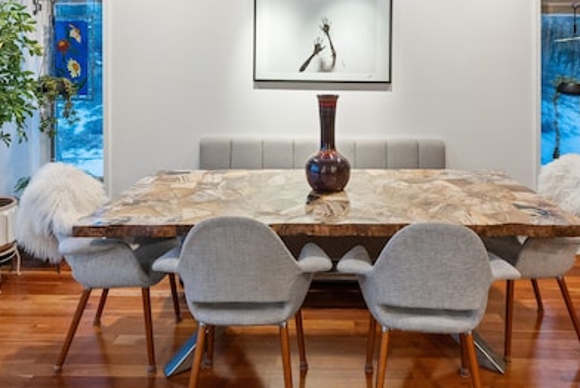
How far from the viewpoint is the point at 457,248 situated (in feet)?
5.94

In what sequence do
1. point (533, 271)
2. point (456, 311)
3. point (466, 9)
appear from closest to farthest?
point (456, 311) → point (533, 271) → point (466, 9)

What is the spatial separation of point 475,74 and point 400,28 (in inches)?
25.5

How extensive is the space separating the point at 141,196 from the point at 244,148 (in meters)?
1.52

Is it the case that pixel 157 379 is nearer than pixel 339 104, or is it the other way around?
pixel 157 379

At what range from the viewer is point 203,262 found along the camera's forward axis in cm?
194

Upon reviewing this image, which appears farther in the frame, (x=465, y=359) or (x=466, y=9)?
(x=466, y=9)

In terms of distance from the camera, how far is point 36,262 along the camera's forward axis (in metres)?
4.11

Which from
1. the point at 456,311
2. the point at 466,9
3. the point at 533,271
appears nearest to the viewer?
the point at 456,311

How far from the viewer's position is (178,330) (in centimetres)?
298

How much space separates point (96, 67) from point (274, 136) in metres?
1.48

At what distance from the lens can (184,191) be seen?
8.92 ft

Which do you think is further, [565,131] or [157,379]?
[565,131]

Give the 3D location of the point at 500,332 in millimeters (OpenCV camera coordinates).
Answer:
(1062, 693, 2858)

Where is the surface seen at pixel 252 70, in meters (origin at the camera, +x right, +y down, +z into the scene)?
(-0.27, -0.91, 4.11)

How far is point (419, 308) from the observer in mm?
1987

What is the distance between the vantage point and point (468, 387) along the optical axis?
236 cm

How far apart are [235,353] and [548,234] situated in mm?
1484

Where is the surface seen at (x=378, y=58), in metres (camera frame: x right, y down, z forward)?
(0.64, -0.98, 4.02)

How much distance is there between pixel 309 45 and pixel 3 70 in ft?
6.51

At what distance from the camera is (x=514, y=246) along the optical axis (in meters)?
2.61

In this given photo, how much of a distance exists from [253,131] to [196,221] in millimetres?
2114

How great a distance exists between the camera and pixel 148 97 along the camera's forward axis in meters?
4.18
